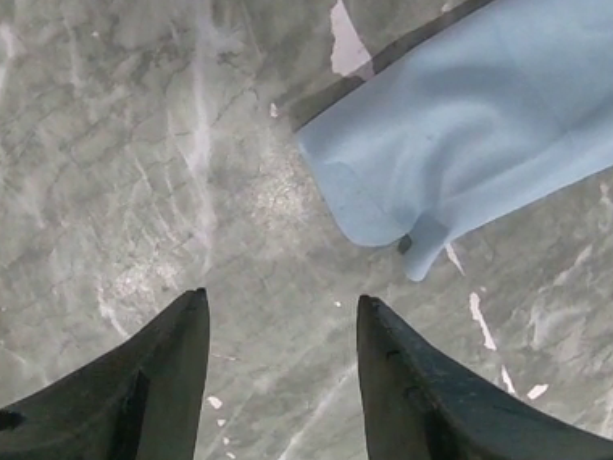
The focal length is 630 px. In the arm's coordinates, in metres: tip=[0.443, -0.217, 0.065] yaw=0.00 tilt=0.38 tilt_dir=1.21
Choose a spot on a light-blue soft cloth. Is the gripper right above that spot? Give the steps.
Light-blue soft cloth: pixel (563, 78)
Where the gripper would land: (269, 205)
Gap right in the image: about 0.088 m
Gap up in the image: about 0.036 m
Image right, in the arm's axes = (cos(yaw), sin(yaw)) = (cos(0.00), sin(0.00)) = (1.000, 0.000)
Image up, in the arm's axes = (-sin(yaw), cos(yaw)) = (0.000, 1.000)
Move = gap right * image right + gap up * image up = 0.088 * (1.000, 0.000) + 0.036 * (0.000, 1.000) = (0.088, 0.036) m
New position = tip + move = (0.443, -0.217) + (0.088, 0.036) = (0.531, -0.181) m
Length of the move = sqrt(0.088^2 + 0.036^2) = 0.095 m
Lined up (within 0.02 m)? 0.095 >= 0.02, so no
